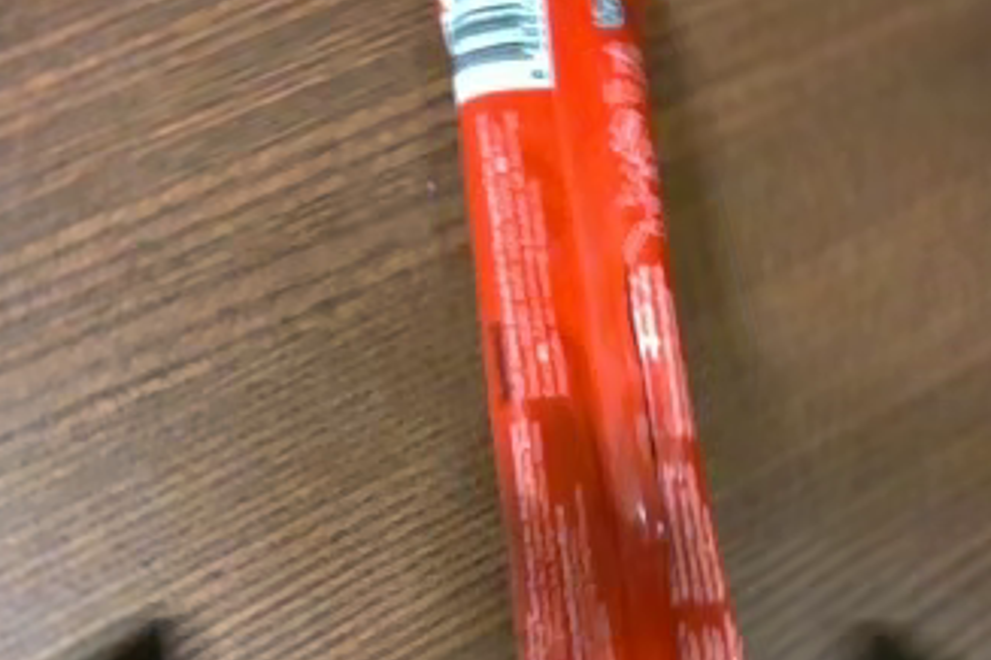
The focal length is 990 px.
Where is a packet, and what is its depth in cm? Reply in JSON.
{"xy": [622, 610], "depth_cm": 11.9}
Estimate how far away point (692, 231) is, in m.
0.152
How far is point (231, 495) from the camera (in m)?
0.141
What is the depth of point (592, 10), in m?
0.139
